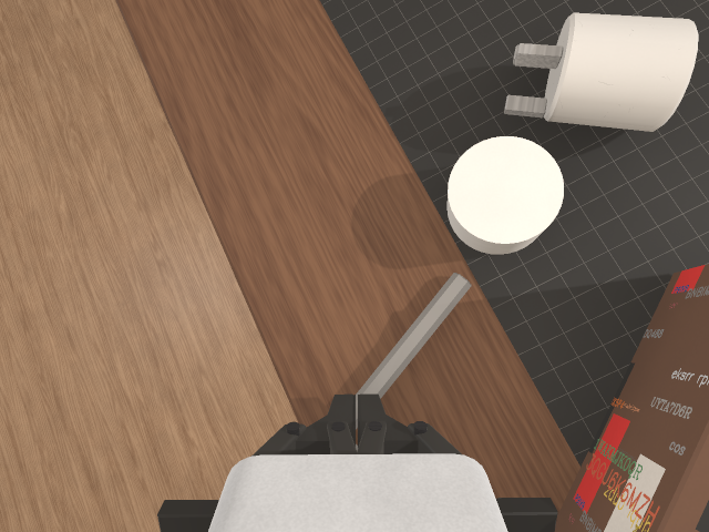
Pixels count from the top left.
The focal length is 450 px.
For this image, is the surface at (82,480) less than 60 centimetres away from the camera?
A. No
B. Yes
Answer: A. No
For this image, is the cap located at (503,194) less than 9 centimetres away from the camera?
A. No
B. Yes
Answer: A. No
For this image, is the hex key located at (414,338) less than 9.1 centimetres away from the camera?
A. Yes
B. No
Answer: B. No
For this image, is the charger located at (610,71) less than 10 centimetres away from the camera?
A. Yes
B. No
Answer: B. No
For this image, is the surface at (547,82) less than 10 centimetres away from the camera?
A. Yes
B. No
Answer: B. No
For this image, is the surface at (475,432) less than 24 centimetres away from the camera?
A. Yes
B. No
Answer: A. Yes
